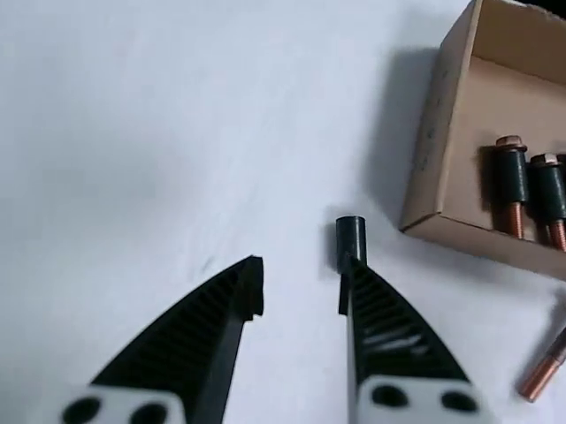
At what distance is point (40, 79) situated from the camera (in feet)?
0.903

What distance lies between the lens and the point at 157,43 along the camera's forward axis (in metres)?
0.293

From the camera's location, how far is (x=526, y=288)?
26.1 centimetres

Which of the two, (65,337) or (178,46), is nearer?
(65,337)

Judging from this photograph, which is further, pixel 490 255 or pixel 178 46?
pixel 178 46

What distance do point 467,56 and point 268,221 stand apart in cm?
16.0

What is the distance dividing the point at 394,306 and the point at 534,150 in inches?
9.87

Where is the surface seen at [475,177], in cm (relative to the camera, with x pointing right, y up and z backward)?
(13.4, 2.4, -28.0)

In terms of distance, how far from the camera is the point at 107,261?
242 mm

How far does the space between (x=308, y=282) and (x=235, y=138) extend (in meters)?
0.110

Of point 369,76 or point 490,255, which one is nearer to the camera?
point 490,255

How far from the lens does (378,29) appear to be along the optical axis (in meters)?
0.317

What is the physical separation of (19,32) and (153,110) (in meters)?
0.117

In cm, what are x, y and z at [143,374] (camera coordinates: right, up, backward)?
(-2.9, -3.4, -8.3)

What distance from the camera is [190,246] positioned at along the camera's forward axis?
250mm

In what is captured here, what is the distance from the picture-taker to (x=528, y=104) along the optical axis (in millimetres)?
303

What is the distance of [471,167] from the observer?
0.282 m
